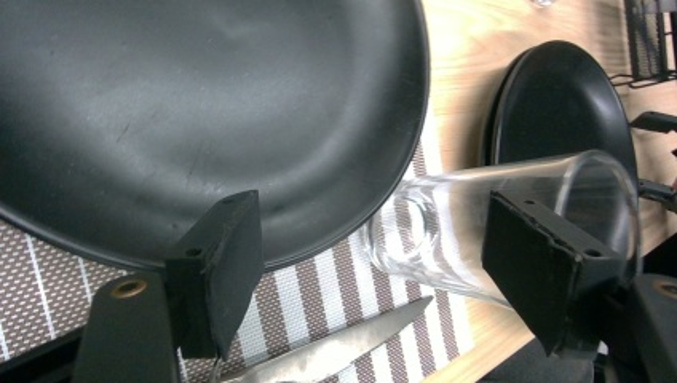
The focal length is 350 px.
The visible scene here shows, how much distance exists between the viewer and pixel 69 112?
12.3 cm

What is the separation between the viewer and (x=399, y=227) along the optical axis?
17.1cm

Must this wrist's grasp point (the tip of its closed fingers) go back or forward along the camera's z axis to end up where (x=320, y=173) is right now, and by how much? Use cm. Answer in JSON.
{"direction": "forward", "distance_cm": 6.0}

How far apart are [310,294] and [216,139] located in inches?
3.57

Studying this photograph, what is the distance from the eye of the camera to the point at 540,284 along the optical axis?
0.077 metres

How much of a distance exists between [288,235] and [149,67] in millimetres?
89

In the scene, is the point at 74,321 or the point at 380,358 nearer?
the point at 74,321

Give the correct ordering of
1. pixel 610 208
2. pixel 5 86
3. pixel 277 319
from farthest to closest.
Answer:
pixel 277 319
pixel 610 208
pixel 5 86

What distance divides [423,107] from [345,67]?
0.048 metres

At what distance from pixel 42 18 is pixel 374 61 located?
143mm

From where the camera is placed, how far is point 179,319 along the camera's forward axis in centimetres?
6.8

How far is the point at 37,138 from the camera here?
0.381ft

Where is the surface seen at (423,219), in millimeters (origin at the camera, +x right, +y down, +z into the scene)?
(38, 13, 157)

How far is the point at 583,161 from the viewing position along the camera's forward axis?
115mm

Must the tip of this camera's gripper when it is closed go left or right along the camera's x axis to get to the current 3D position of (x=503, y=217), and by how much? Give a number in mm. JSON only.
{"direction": "right", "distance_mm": 33}

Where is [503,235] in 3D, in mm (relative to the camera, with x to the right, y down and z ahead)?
(43, 11, 90)

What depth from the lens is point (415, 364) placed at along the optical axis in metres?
0.216

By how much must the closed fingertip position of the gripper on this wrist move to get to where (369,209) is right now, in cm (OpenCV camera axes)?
(0.5, 0.1, 5.4)

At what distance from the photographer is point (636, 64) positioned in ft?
1.114

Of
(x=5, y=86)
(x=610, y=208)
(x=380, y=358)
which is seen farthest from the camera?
(x=380, y=358)

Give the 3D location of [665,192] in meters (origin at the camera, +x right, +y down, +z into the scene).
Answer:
(0.331, 0.001, 0.349)

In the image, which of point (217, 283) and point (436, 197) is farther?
point (436, 197)

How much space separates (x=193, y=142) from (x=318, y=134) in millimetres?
60

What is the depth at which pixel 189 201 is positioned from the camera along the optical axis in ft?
0.466

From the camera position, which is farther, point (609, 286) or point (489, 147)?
point (489, 147)

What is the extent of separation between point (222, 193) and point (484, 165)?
15.6 centimetres

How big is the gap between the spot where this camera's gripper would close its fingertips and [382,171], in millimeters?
69
